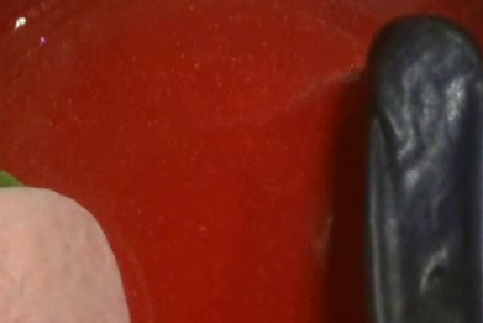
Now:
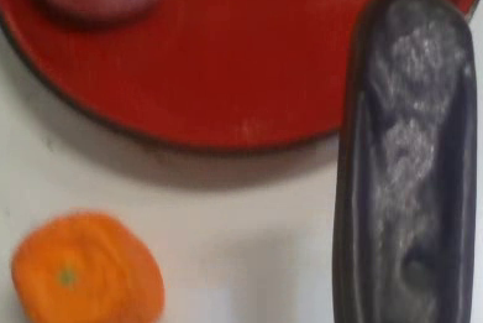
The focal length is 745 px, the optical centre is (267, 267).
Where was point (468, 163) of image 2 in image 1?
moved
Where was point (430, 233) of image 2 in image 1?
moved
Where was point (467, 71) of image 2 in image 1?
moved
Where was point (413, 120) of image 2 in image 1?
moved
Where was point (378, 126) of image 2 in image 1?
moved
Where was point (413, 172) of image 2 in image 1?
moved
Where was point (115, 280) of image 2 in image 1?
out of view
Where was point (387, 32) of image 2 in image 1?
moved
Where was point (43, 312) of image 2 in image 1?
out of view
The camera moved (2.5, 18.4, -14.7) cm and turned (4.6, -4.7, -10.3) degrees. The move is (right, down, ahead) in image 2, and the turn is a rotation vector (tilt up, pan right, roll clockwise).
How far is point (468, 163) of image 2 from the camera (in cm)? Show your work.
Same point in image 1: it moved, so can't triangulate
Estimated depth ≈ 17.8 cm
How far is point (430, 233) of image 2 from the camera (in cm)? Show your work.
Same point in image 1: it moved, so can't triangulate
Estimated depth ≈ 17.3 cm
